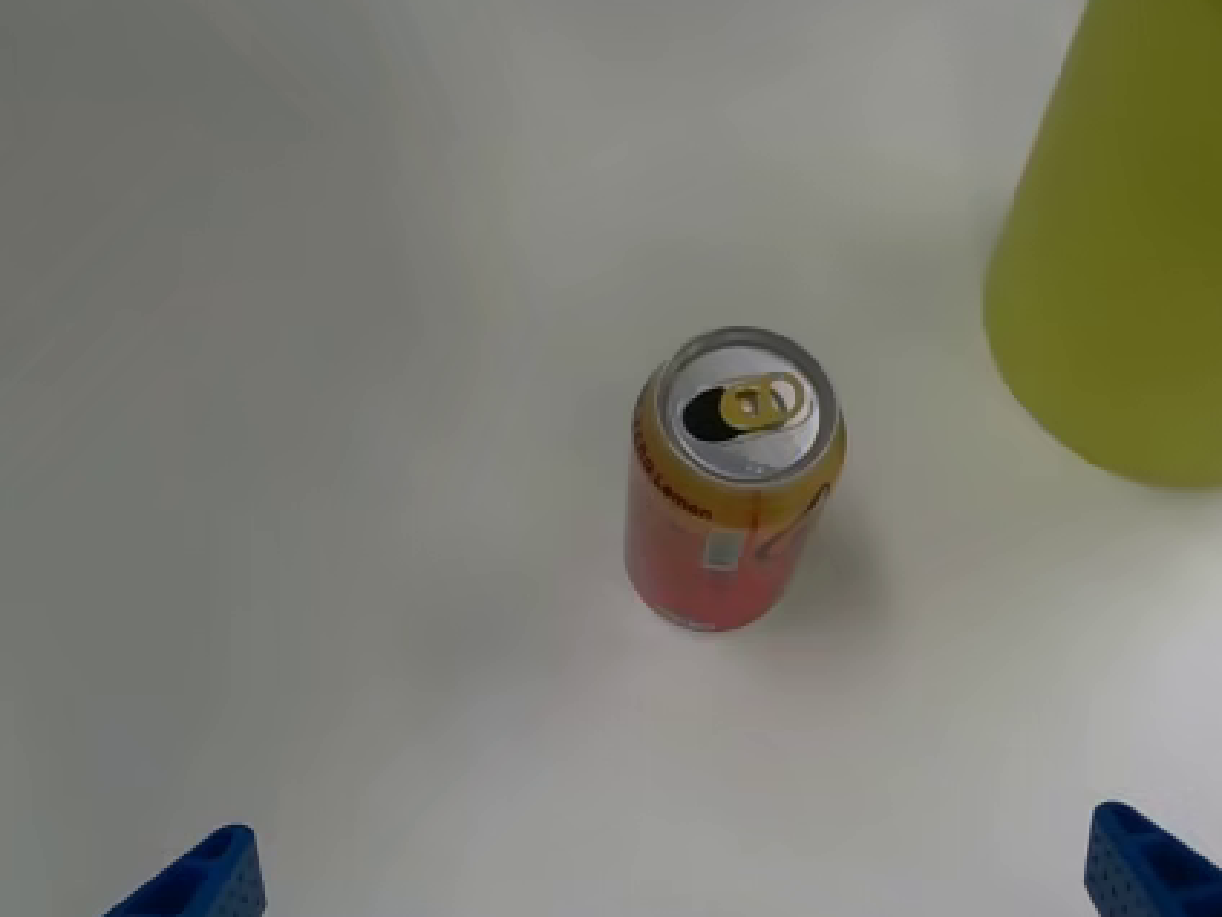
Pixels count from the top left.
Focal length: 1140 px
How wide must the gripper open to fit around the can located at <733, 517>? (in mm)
approximately 62 millimetres
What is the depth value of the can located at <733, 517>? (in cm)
approximately 33.4 centimetres
